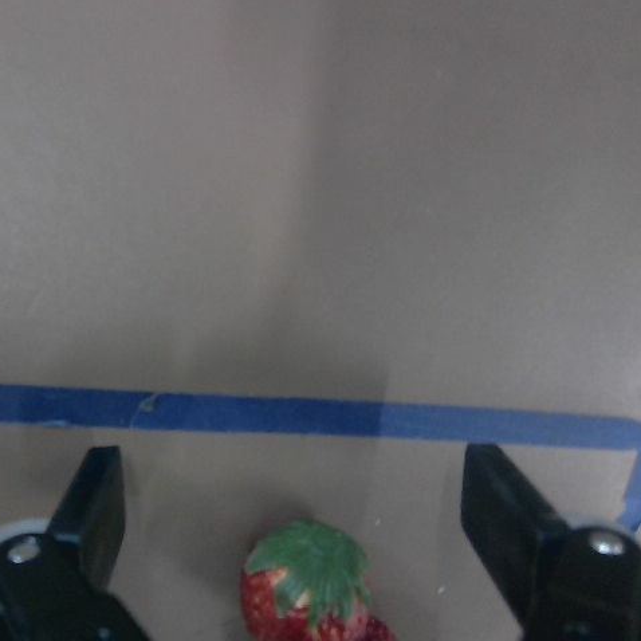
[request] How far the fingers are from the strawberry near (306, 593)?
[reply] 3.0 centimetres
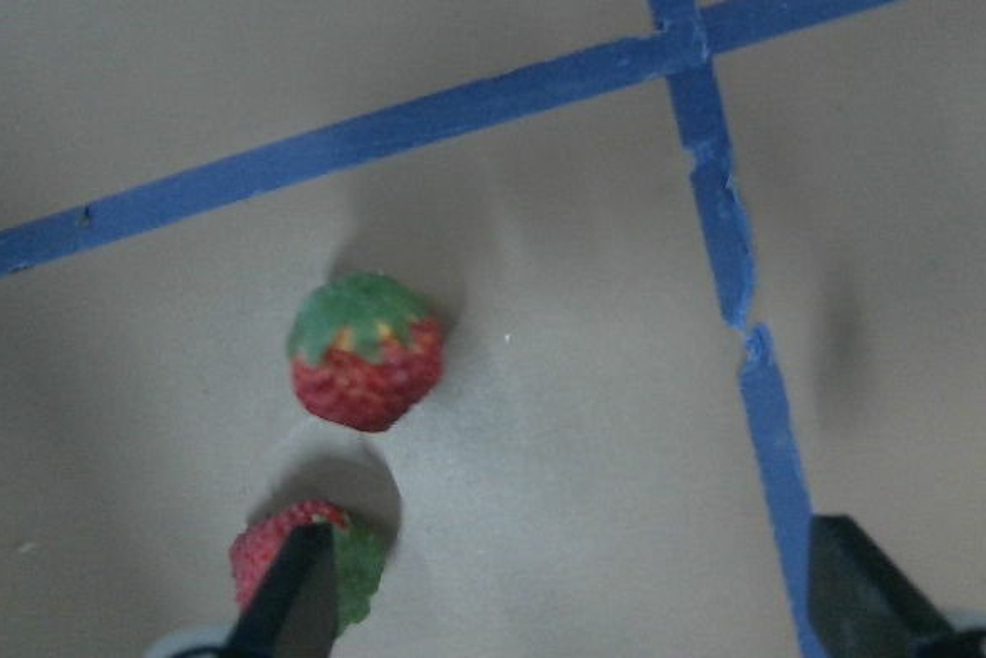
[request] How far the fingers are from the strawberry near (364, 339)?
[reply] 5.8 centimetres
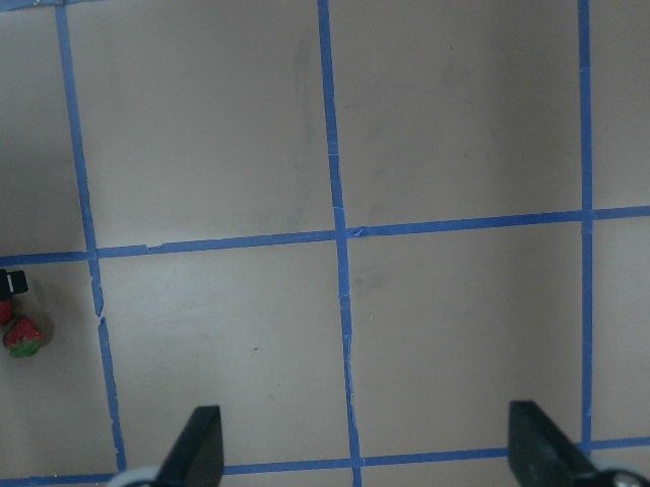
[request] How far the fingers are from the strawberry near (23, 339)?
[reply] 41.7 centimetres
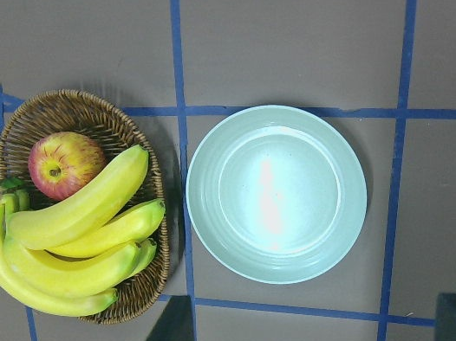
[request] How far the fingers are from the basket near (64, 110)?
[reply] 41.4 centimetres
